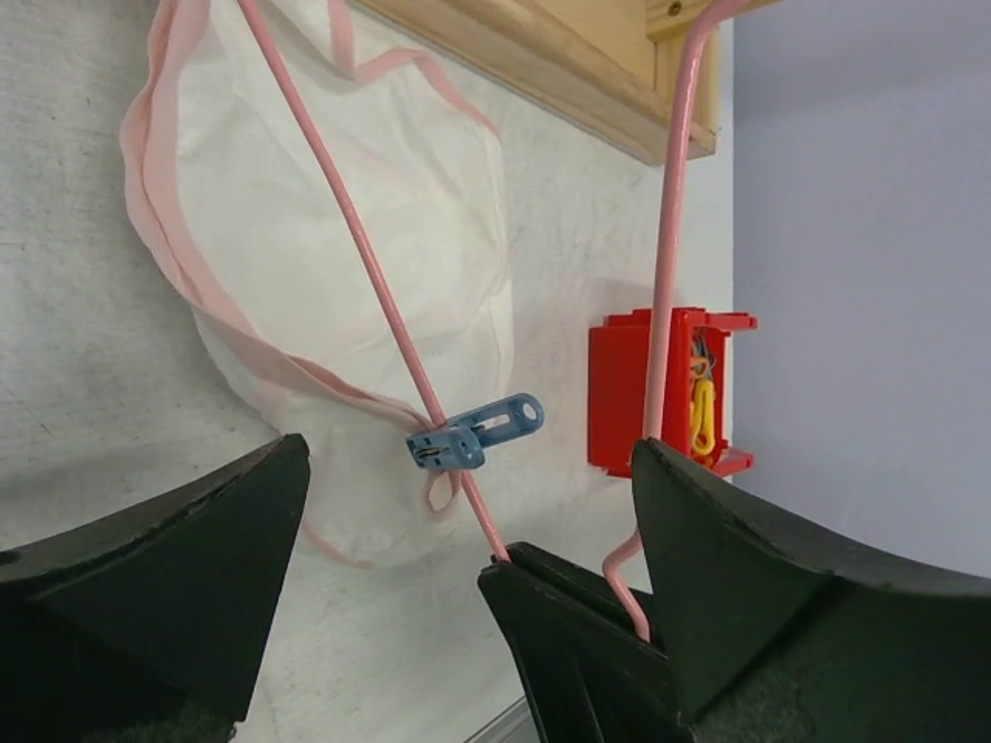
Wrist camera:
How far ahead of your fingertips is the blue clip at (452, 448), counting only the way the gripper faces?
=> around 2.0 centimetres
